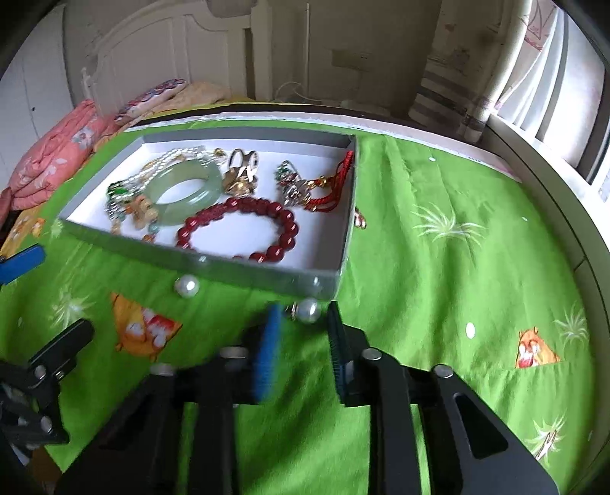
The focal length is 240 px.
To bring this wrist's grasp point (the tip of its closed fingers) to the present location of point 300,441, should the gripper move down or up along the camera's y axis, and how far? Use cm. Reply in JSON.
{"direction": "down", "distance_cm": 5.3}

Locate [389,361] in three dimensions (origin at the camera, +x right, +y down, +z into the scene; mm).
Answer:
(29, 38, 72)

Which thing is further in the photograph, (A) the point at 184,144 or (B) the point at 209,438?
(A) the point at 184,144

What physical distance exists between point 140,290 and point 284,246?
10.7cm

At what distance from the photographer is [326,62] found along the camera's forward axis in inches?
28.93

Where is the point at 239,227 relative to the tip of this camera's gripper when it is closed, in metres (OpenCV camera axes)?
(-0.050, -0.055, 0.039)

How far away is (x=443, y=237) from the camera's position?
0.559 ft

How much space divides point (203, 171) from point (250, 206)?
7.2cm

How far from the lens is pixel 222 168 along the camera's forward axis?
22.1cm

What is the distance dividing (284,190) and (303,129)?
0.282 ft

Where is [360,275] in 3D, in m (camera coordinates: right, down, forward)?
(0.034, 0.014, 0.147)

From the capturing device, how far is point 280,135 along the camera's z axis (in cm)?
22.7

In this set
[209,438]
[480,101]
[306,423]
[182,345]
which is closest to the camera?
[209,438]

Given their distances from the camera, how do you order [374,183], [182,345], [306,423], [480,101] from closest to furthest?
[306,423] → [182,345] → [374,183] → [480,101]

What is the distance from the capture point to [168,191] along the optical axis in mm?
194

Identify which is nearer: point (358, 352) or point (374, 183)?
point (358, 352)

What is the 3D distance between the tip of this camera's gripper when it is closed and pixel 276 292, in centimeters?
2.3

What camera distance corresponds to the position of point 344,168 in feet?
0.586

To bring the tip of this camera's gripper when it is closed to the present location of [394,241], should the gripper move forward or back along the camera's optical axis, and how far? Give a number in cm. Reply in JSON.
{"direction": "forward", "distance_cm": 3.6}

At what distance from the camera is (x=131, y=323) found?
0.118 metres

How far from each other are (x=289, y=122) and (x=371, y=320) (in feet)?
0.977

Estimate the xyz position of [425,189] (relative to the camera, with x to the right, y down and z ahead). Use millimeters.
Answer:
(120, -64, 211)

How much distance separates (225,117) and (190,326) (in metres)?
0.349

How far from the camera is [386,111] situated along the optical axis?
0.814 m

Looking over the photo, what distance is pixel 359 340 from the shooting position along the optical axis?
8.9 centimetres

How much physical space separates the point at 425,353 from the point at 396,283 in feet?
0.160

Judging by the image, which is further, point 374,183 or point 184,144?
point 184,144
